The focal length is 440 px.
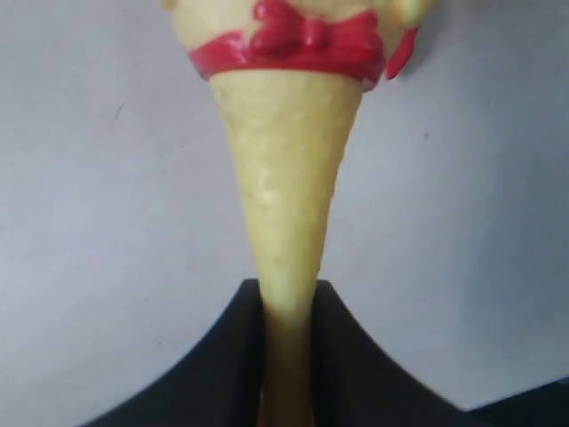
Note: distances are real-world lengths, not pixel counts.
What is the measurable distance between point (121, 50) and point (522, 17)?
23.4 centimetres

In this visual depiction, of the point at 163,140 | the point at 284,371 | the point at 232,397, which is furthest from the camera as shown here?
the point at 163,140

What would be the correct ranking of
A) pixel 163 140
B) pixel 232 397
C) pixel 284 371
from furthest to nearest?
pixel 163 140, pixel 284 371, pixel 232 397

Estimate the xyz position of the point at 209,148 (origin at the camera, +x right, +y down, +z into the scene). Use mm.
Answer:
(-43, -27, 257)

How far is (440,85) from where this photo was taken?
25.8 centimetres

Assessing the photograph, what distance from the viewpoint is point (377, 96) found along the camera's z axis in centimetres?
25.8

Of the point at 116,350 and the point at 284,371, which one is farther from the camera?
the point at 116,350

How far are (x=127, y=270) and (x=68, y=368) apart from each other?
0.218 ft

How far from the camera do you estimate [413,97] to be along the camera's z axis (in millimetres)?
258

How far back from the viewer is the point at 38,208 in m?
0.26

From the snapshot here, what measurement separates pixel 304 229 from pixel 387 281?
176 mm

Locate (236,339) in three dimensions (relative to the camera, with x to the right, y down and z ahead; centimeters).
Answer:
(-0.9, 2.8, 8.4)

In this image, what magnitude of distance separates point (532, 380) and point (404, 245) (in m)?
0.11

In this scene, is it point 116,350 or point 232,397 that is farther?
point 116,350

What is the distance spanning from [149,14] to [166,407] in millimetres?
242

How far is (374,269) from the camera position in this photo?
26.0 cm

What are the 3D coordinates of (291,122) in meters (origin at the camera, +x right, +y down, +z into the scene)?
(0.002, -0.015, 0.091)

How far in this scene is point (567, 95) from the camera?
0.26m

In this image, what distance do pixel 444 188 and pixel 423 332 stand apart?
3.39 inches

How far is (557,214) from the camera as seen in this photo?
261mm

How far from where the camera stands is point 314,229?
10.1cm

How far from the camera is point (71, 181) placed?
256 mm

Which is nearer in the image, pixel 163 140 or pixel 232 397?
pixel 232 397
